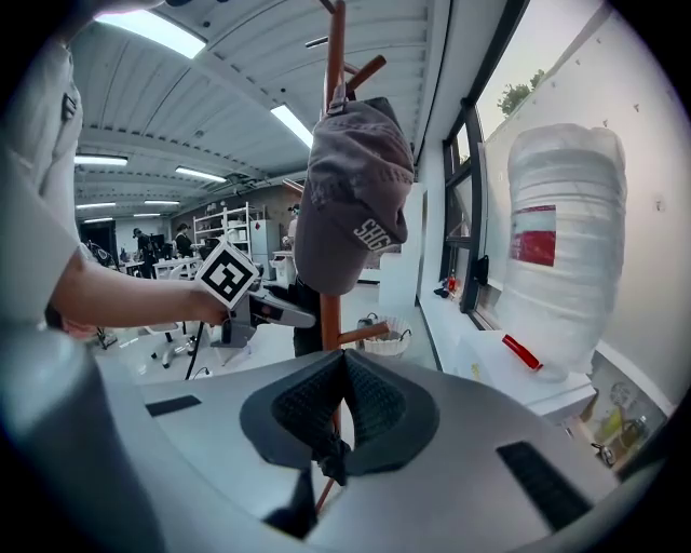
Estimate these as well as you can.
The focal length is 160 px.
The spot at pixel (253, 211) lies at roughly 3.94 meters from the camera.
Looking at the spot at pixel (324, 305) and the spot at pixel (285, 165), the one further back is the spot at pixel (285, 165).
The camera is separated from the spot at pixel (310, 253) by 0.19 meters.
From the lens, the spot at pixel (487, 215) is about 1.16 meters away.
Taking depth into account, the spot at pixel (253, 211) and the spot at pixel (487, 215) are 4.85 meters apart.
The camera sees the spot at pixel (405, 126) at a depth of 2.02 meters.
